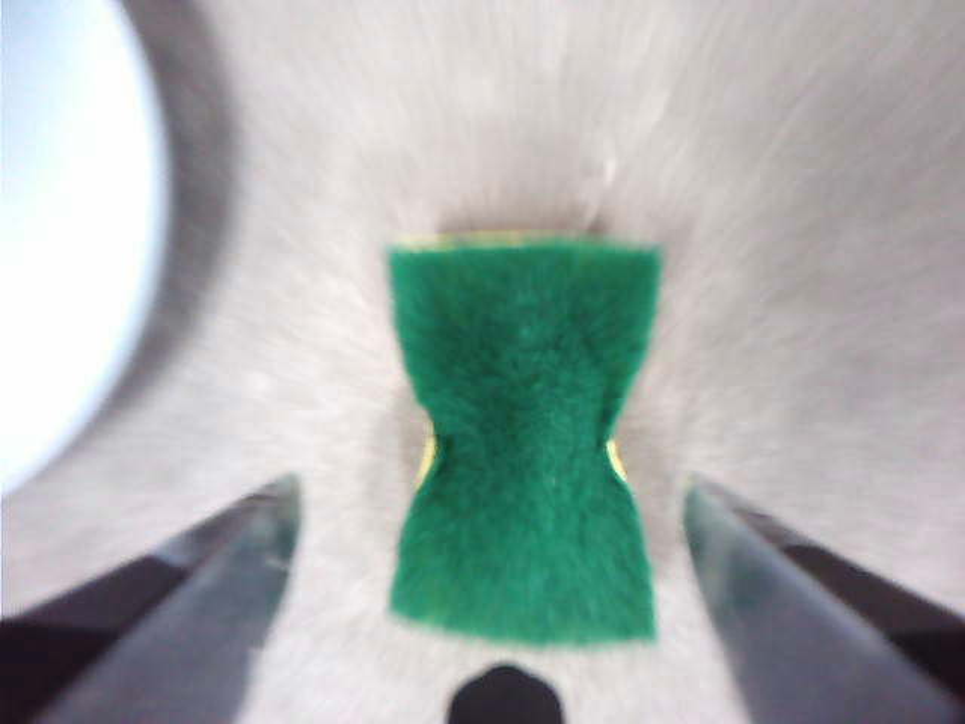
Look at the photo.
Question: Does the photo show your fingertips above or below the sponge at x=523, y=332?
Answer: Below

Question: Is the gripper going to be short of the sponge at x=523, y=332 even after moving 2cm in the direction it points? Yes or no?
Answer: Yes

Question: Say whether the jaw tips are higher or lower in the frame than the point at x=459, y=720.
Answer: Higher

